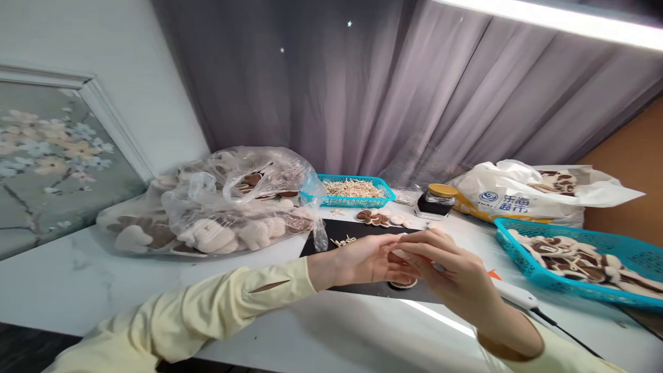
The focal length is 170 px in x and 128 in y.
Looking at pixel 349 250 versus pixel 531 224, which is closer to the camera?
pixel 349 250

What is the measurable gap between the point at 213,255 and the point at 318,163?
0.475 meters

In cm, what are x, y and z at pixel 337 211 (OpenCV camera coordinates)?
(1.9, 9.7, 49.3)

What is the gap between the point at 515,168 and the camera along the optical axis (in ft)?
1.190

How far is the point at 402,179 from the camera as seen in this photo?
638mm

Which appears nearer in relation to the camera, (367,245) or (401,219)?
(367,245)

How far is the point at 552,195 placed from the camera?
0.371 m

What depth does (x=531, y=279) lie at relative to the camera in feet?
0.974

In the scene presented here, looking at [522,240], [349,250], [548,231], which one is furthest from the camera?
[548,231]

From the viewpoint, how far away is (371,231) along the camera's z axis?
1.448 feet

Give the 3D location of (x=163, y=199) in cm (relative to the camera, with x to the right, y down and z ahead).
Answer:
(-35.8, 3.7, 38.6)

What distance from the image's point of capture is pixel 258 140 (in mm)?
671

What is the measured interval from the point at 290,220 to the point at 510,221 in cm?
55.1

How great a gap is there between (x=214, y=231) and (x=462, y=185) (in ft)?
2.153

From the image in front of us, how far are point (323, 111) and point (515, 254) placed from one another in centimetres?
69.1

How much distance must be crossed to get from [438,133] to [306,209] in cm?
50.0

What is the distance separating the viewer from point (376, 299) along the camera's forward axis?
0.253m

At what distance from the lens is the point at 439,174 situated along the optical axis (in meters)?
0.489

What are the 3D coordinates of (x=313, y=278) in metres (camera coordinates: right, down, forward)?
(-0.021, 0.143, 0.198)

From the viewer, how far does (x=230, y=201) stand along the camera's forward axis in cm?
33.7

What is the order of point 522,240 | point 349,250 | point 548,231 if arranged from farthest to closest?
point 548,231 → point 522,240 → point 349,250

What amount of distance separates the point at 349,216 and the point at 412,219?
7.17 inches
